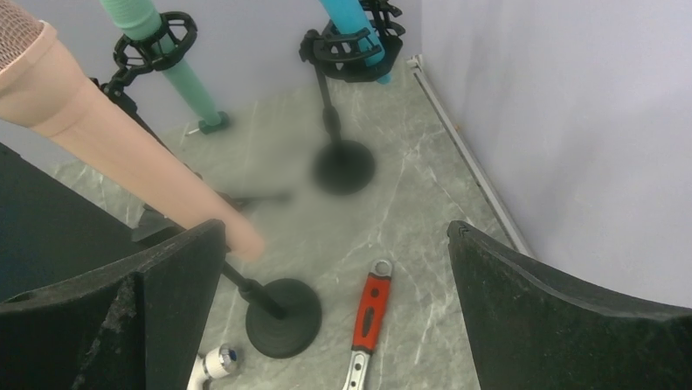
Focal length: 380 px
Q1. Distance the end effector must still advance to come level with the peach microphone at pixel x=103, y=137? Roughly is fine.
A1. Roughly 6 cm

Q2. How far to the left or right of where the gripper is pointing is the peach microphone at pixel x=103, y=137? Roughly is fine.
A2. Left by 12 cm

